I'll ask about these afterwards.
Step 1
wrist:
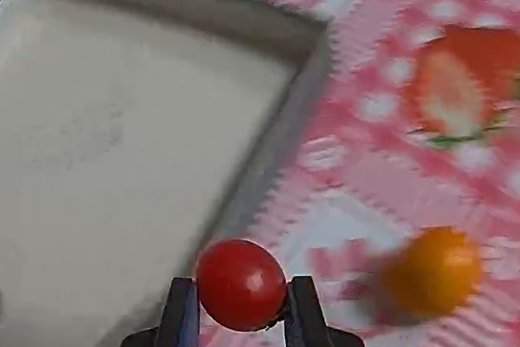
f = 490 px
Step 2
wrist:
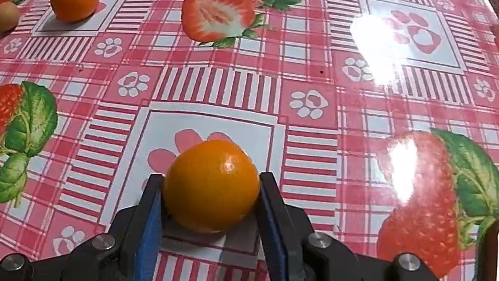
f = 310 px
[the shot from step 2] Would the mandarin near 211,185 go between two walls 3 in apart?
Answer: yes
